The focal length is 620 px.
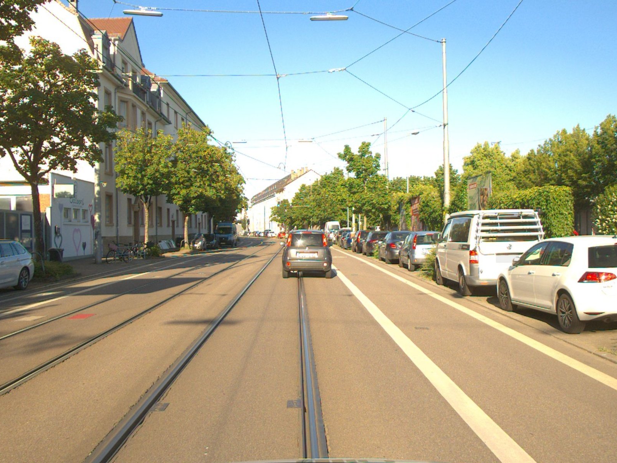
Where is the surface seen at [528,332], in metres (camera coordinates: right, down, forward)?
(3.49, 1.53, 9.86)

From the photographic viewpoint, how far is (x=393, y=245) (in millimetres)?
28153

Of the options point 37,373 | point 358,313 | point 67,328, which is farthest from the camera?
point 358,313

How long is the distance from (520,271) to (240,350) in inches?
242

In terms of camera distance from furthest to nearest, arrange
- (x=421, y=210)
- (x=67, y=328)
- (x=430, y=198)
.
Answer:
(x=421, y=210)
(x=430, y=198)
(x=67, y=328)

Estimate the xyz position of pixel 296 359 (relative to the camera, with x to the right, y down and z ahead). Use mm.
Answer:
(-141, 1466, 7502)

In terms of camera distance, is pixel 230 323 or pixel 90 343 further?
pixel 230 323

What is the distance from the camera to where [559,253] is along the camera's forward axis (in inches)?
412

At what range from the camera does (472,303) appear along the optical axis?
13874 mm

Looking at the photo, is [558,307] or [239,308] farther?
[239,308]

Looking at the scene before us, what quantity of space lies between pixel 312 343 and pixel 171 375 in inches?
95.1

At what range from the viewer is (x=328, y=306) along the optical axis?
12.8 meters

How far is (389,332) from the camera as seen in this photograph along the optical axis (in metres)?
9.67

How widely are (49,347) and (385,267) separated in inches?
730

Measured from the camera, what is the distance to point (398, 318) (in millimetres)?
11098

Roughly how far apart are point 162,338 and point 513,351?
4.91 m

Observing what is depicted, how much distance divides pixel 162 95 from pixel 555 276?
166 feet

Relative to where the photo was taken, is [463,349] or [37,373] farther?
[463,349]

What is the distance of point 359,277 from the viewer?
20.6 meters

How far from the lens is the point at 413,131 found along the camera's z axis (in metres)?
48.3

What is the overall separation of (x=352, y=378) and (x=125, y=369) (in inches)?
101

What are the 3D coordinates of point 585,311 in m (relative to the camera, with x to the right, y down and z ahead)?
(4.22, 1.16, 9.45)

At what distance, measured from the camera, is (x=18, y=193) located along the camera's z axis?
30.3 m
